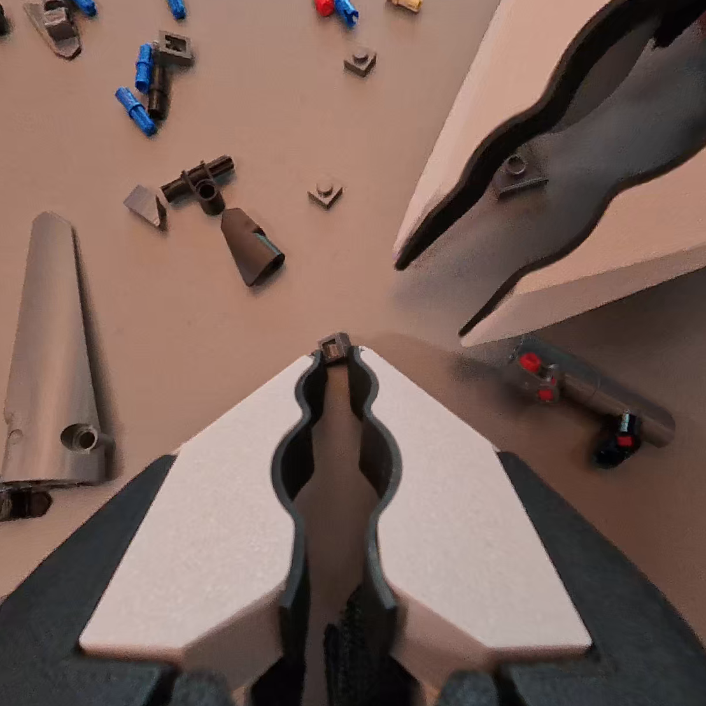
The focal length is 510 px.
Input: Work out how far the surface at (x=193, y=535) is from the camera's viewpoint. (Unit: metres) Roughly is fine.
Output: 0.07 metres
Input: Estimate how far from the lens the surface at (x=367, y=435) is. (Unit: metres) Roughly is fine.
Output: 0.10 metres
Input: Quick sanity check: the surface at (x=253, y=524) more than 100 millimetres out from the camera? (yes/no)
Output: no
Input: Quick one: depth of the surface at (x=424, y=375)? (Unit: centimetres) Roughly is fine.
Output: 16 centimetres
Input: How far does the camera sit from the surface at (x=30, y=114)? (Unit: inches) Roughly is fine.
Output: 7 inches
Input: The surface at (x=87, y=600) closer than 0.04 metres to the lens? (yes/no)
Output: no
